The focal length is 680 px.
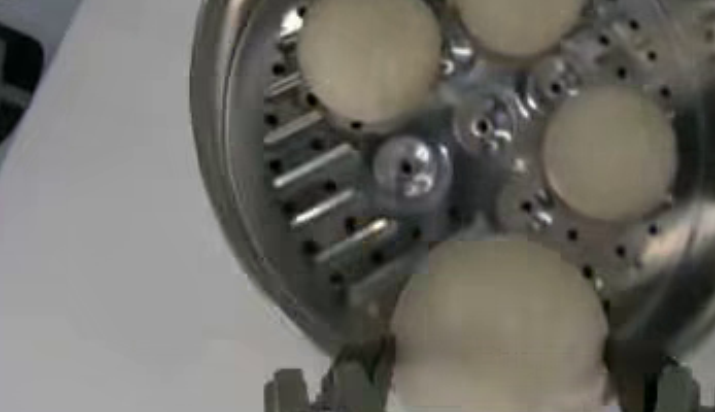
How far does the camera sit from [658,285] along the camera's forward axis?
1.100 ft

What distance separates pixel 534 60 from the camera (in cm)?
37.7

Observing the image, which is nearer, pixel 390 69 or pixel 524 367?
pixel 524 367

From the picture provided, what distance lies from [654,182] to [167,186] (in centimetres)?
33.8

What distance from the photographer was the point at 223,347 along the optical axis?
19.63 inches

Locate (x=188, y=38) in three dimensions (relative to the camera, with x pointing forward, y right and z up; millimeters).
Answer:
(529, -124, 126)

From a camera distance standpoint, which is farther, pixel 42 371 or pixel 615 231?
pixel 42 371

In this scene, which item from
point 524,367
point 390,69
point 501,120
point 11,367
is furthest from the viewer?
point 11,367

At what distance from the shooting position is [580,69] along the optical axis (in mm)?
379

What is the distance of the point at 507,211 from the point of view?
0.368 meters

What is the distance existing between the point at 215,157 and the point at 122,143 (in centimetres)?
20.2

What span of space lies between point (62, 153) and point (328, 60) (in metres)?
0.263

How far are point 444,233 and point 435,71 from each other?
87mm

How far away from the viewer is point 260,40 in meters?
0.373

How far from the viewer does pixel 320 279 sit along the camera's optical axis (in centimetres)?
36.0

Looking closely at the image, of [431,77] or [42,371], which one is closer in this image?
[431,77]

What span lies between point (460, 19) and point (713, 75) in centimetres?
14.5

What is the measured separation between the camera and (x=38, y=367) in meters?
0.492

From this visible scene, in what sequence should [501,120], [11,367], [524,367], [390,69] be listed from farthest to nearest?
[11,367] > [501,120] > [390,69] > [524,367]

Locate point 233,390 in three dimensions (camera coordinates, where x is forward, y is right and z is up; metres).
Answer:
(0.495, -0.084, -0.129)

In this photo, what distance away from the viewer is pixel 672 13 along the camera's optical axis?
366 mm

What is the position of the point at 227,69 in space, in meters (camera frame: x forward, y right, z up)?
(0.354, -0.064, 0.069)

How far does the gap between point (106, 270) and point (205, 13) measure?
0.255m
